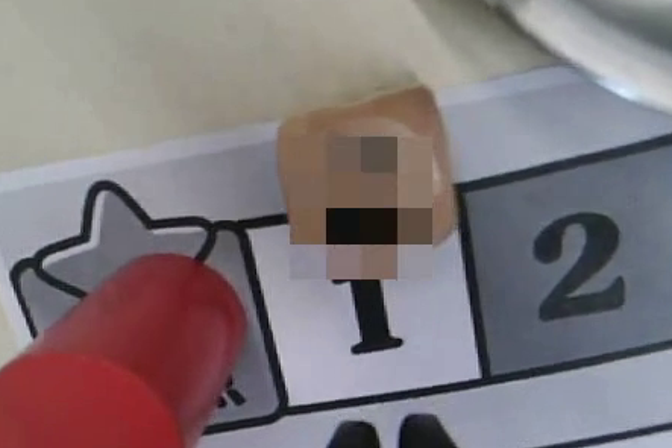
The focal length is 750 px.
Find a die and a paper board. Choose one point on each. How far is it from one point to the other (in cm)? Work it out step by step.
Die: at (363, 186), depth ≈ 12.7 cm
Paper board: at (587, 398), depth ≈ 17.3 cm
Difference across the image ≈ 6.7 cm
Depth difference = 17.3 − 12.7 = 4.6 cm
Total distance = √(difference across the image² + depth difference²) = √(6.7² + 4.6²) = 8.1 cm
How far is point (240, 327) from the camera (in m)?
0.166
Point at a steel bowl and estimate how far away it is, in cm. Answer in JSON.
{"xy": [663, 56], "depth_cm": 10.7}
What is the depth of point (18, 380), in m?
0.114
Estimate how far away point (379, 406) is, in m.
0.175
